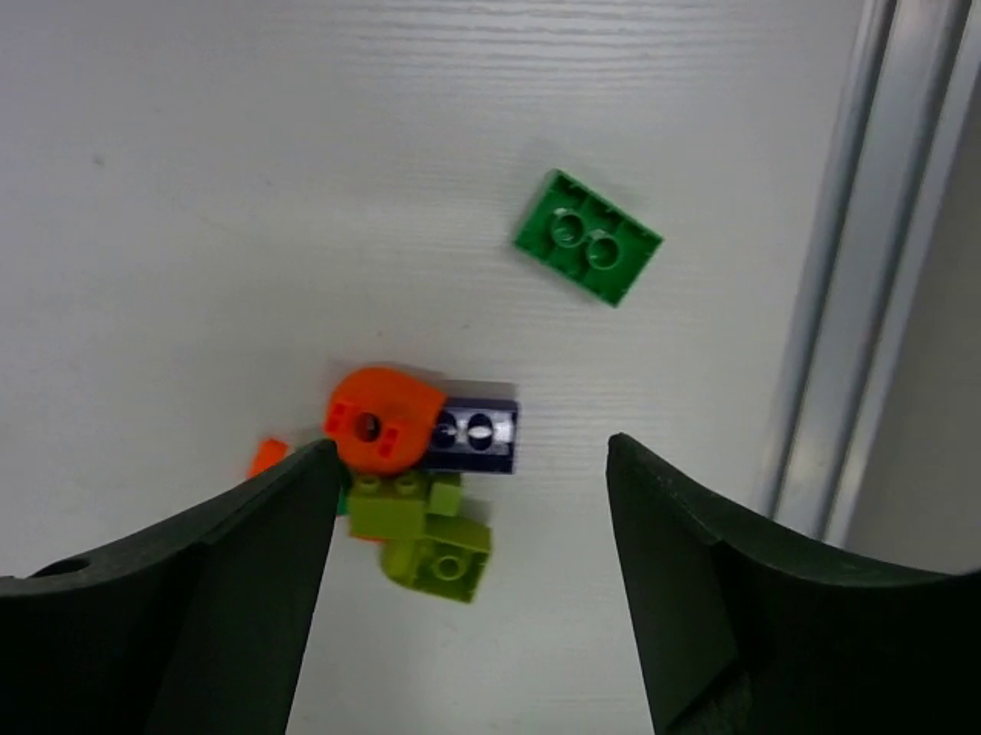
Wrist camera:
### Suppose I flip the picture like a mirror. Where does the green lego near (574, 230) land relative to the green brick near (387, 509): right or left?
left

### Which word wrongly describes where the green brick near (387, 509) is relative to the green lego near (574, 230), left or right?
right

